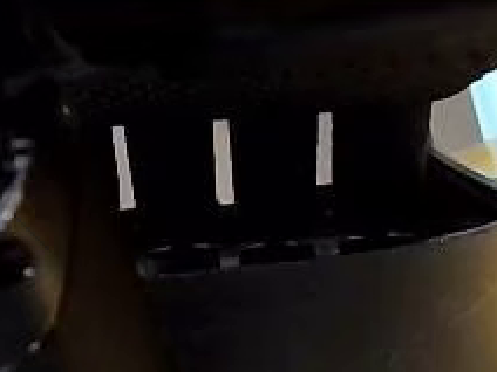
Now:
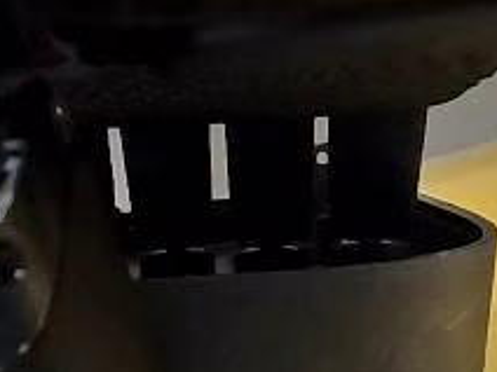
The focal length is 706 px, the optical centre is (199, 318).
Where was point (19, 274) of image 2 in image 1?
on the gripper
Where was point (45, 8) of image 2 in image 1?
on the gripper
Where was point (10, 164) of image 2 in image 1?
on the gripper
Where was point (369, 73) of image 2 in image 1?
on the gripper
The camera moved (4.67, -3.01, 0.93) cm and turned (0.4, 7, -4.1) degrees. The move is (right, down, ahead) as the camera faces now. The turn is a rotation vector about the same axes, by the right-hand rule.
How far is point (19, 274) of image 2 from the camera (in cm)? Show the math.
In image 1: it moves with the camera, so can't triangulate
Depth ≈ 5.5 cm
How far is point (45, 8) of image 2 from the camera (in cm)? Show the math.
In image 1: it moves with the camera, so can't triangulate
Depth ≈ 5.1 cm
